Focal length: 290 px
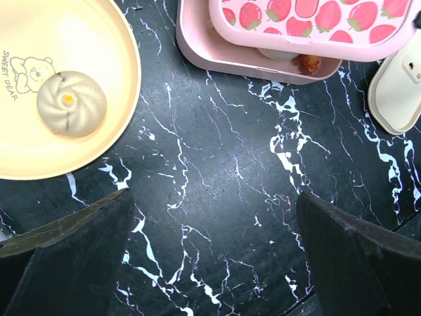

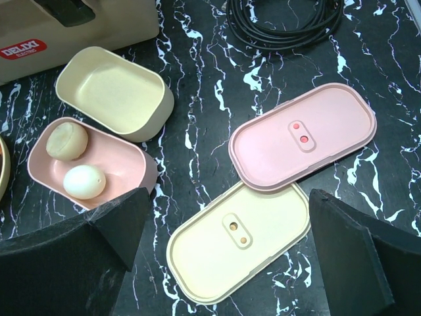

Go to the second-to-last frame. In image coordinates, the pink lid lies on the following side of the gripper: right.
